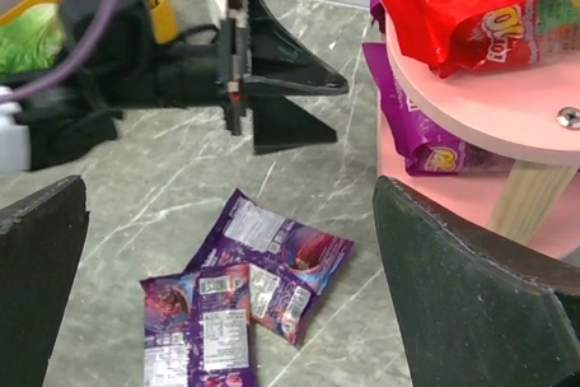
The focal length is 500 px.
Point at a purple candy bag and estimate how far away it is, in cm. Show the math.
Position in the image: (199, 365)
Opposite edges: (143, 344), (249, 341)
Span in the image = sqrt((249 - 143)^2 + (344 - 341)^2) = 106 px
True span: about 12.1 cm
Depth = focal length * true span / span in the image = 500 * 12.1 / 106 = 57.1 cm
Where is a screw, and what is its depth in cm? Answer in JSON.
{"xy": [571, 117], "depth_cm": 25.2}
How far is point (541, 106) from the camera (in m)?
0.258
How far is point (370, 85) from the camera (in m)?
0.732
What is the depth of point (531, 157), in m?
0.255
